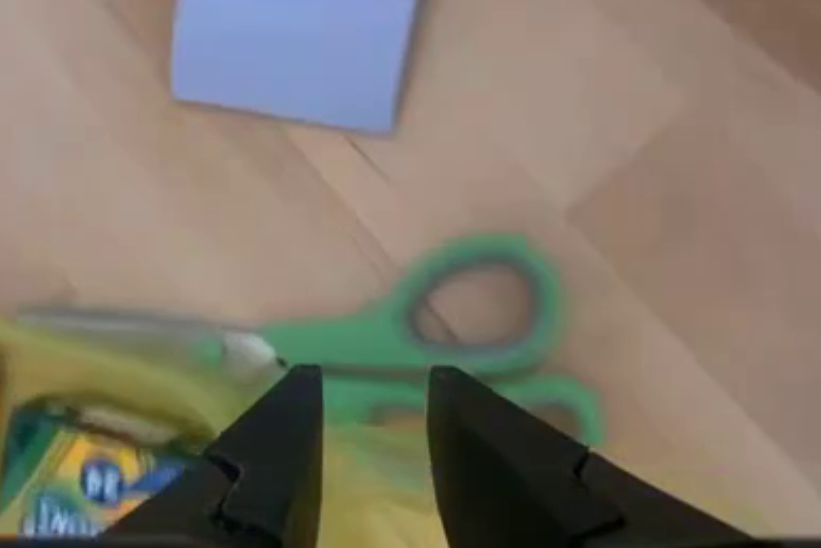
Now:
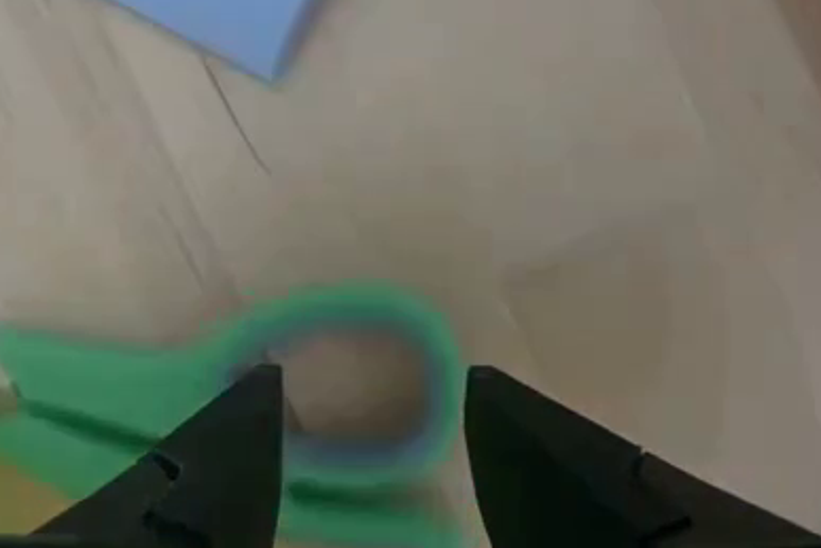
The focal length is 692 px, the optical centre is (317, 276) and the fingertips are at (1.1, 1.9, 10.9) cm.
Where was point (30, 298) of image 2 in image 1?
[275, 302]
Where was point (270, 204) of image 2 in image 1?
[406, 206]
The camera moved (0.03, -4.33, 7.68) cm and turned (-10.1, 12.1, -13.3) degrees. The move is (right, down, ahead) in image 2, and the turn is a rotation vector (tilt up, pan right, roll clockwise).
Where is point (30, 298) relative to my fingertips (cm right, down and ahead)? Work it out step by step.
In image 1: (275, 302)
Lens distortion: small
Corrected for the turn = (275, 302) rotated by (10.1, -12.1, 13.3) degrees = (133, 150)
Parallax in y = 150 − 298 = -148 px
Pixels from centre = 150 − 276 = -126 px
Depth = (focal length × move down − pixels from centre × move ahead) / parallax = (692 × (-4.33) − (-126) × 7.68) / (-148) = (-2996.36 − (-967.68)) / (-148) = -2028.68 / (-148) = 13.7 cm
Right of the camera = (x − centre x) × depth / focal length = (30 − 317) × 13.7 / 692 = -5.7 cm
Down from the camera = (y − centre y) × depth / focal length = (298 − 276) × 13.7 / 692 = 0.4 cm
Offset = (right, down, depth) − fingertips = (-5.7, 0.4, 13.7) − (1.1, 1.9, 10.9) = (-6.8, -1.5, 2.8) cm
Between the fingers? no
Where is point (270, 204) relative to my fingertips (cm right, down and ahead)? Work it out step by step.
In image 1: (406, 206)
Lens distortion: small
Corrected for the turn = (406, 206) rotated by (10.1, -12.1, 13.3) degrees = (289, 87)
Parallax in y = 87 − 204 = -117 px
Pixels from centre = 87 − 276 = -189 px
Depth = (focal length × move down − pixels from centre × move ahead) / parallax = (692 × (-4.33) − (-189) × 7.68) / (-117) = (-2996.36 − (-1451.52)) / (-117) = -1544.84 / (-117) = 13.2 cm
Right of the camera = (x − centre x) × depth / focal length = (270 − 317) × 13.2 / 692 = -0.9 cm
Down from the camera = (y − centre y) × depth / focal length = (204 − 276) × 13.2 / 692 = -1.4 cm
Offset = (right, down, depth) − fingertips = (-0.9, -1.4, 13.2) − (1.1, 1.9, 10.9) = (-2.0, -3.3, 2.3) cm
Between the fingers? no
